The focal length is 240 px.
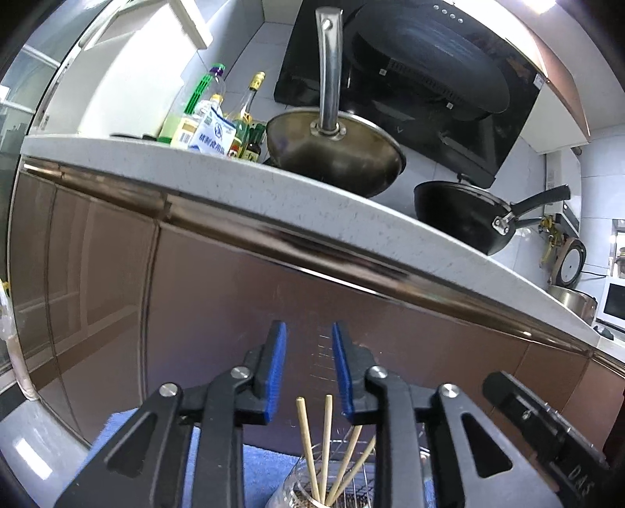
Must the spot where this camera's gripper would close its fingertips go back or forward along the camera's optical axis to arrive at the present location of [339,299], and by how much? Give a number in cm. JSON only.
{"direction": "forward", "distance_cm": 9.8}

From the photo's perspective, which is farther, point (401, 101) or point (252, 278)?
point (401, 101)

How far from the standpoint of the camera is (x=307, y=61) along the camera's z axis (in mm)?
559

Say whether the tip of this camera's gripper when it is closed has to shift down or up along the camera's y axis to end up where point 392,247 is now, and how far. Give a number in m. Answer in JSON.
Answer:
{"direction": "up", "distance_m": 0.050}

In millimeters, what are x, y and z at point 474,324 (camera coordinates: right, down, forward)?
(204, 77, 240)

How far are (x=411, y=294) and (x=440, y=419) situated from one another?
182mm

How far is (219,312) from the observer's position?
22.9 centimetres

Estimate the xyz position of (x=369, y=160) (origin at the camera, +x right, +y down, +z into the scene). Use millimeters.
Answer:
(113, -192, 411)

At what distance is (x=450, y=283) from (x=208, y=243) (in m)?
0.253

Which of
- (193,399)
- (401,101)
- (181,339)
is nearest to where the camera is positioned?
(193,399)

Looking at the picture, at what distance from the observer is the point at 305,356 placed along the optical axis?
0.237 metres

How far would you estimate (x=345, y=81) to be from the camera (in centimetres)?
59.6

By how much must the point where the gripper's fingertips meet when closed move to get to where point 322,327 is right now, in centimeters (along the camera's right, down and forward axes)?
(1.3, 2.9, 10.2)

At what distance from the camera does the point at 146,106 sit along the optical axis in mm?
313

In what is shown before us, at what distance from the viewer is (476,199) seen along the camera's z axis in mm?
417

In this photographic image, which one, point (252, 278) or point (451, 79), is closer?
point (252, 278)

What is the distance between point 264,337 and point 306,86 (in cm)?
76.1

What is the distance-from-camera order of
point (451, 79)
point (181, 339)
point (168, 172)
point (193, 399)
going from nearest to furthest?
point (193, 399)
point (168, 172)
point (181, 339)
point (451, 79)

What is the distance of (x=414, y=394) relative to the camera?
7.2cm

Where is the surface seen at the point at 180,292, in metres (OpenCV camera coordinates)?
(-0.135, 0.031, 0.225)

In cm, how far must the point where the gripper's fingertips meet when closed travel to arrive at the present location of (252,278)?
11.0

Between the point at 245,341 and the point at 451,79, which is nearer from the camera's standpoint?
the point at 245,341

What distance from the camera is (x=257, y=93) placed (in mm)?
705

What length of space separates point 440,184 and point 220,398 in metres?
0.569

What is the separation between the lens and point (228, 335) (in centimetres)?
23.2

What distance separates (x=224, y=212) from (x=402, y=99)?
2.381ft

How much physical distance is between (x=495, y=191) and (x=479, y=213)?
588 mm
